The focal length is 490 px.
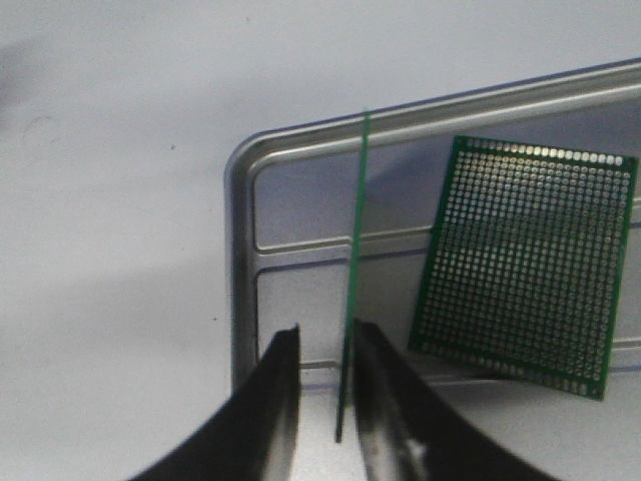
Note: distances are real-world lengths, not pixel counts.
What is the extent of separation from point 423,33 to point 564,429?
15.6 centimetres

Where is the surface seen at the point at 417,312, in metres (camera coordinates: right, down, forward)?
(0.035, 0.029, 0.174)

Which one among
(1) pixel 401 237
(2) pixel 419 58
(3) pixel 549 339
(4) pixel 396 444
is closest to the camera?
(4) pixel 396 444

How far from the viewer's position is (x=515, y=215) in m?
0.17

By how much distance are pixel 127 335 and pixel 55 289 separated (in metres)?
0.04

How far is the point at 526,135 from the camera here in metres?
0.18

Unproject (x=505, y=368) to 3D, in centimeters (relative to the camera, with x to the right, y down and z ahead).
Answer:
(6.1, 4.5, 16.2)

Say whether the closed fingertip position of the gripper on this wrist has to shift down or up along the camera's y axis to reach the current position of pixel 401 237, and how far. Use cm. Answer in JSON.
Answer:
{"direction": "up", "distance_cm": 2.9}

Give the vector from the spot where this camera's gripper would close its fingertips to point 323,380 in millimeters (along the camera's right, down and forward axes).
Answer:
(-1, 22, 60)

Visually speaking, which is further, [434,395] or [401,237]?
[401,237]

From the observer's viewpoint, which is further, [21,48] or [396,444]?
[21,48]

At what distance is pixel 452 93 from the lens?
19.6 centimetres

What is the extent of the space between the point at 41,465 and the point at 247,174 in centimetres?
14.3

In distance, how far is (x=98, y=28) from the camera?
256 millimetres

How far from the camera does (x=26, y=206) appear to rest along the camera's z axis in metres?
0.24

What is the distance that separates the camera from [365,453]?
0.332 ft

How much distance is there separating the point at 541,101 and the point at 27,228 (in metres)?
0.23

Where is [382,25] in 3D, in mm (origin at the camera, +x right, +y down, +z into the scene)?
(28, -87, 213)

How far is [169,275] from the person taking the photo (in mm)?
207

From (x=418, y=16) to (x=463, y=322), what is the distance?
128 millimetres

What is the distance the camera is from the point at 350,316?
0.563 ft

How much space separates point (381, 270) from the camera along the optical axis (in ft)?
0.60

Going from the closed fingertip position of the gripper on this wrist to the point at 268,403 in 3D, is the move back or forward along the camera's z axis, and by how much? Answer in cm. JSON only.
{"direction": "back", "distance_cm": 3.5}

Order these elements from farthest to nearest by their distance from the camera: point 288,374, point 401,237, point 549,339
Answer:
point 401,237 > point 549,339 > point 288,374

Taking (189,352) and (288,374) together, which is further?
(189,352)

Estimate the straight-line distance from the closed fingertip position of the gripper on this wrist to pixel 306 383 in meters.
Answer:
0.07

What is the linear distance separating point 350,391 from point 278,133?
0.10 m
